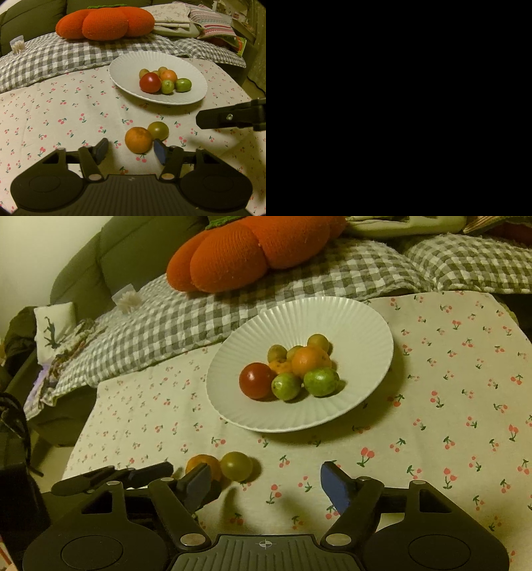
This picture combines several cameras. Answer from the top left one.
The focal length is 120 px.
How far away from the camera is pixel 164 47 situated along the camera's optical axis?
0.37 meters

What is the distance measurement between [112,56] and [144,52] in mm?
87

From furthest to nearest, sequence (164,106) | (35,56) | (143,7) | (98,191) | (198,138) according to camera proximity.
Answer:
(143,7)
(35,56)
(164,106)
(198,138)
(98,191)

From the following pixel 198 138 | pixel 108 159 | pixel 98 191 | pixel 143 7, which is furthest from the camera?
pixel 143 7

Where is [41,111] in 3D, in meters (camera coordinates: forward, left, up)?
(0.205, 0.185, 0.001)

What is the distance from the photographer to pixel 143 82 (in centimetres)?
21.2

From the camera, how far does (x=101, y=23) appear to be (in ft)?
0.84

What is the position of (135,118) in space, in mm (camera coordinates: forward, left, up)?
(207, -7, -12)

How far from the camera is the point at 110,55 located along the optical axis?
1.022 ft

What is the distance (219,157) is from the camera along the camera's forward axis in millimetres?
155

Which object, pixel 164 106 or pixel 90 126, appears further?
pixel 164 106

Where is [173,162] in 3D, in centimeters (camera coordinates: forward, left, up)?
(7.6, -2.9, -3.5)

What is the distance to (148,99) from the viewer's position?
17.9cm

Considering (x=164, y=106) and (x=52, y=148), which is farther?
(x=164, y=106)

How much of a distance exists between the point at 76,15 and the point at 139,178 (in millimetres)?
405

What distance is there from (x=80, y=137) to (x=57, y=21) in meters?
0.81

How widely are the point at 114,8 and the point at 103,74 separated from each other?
0.782 feet

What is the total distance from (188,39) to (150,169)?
22.65 inches

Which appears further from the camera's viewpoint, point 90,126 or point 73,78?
point 73,78

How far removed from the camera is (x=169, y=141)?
0.590 feet

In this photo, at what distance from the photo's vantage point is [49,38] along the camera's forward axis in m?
0.45

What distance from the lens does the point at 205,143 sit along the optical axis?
17.5 centimetres

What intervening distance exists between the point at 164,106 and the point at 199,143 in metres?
0.09
